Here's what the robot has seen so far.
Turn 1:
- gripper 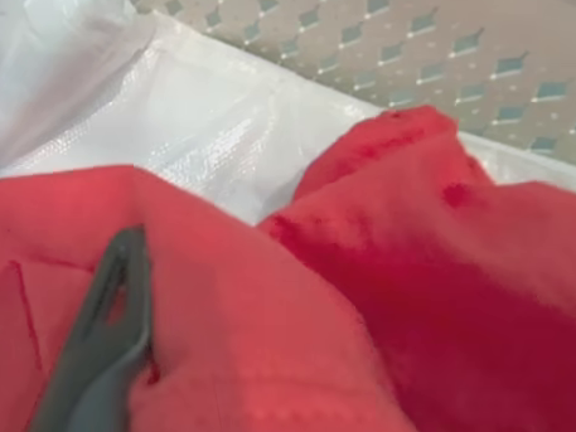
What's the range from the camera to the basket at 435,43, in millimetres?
177 millimetres
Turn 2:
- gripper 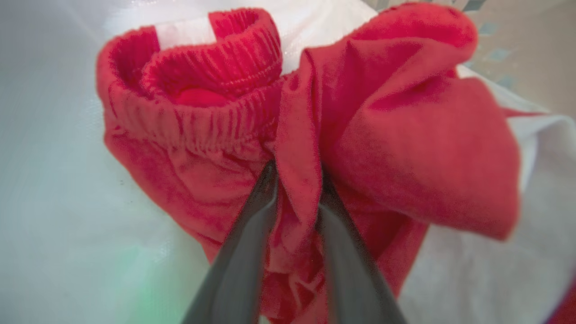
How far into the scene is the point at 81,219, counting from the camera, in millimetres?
94 millimetres
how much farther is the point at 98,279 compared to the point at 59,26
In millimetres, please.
26 millimetres
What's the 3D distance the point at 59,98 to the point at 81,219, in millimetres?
54 millimetres
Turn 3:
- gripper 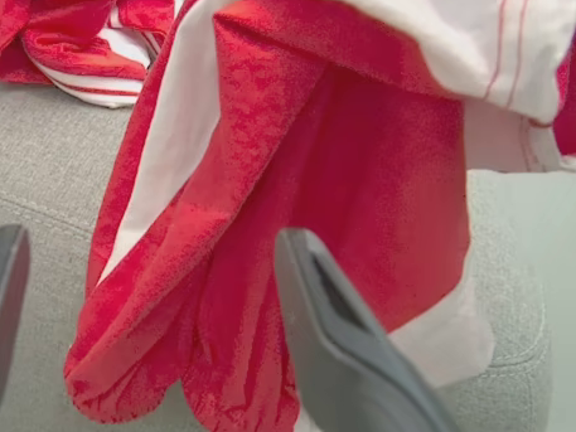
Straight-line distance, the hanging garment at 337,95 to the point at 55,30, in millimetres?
232 millimetres
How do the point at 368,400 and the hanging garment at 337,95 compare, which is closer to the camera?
the point at 368,400
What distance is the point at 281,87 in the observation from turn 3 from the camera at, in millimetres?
188 millimetres
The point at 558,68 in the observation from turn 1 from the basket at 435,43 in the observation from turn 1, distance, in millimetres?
30 millimetres
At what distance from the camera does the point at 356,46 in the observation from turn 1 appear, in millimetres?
186 millimetres
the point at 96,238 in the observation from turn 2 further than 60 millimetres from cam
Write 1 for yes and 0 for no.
1
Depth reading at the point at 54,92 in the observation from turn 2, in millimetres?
79 millimetres
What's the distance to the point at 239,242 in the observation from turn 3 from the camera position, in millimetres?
224 millimetres
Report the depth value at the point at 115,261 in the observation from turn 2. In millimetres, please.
101 millimetres
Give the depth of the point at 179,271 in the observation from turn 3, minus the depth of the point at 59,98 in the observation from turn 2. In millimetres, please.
137 millimetres
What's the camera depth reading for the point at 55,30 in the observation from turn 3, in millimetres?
354 millimetres
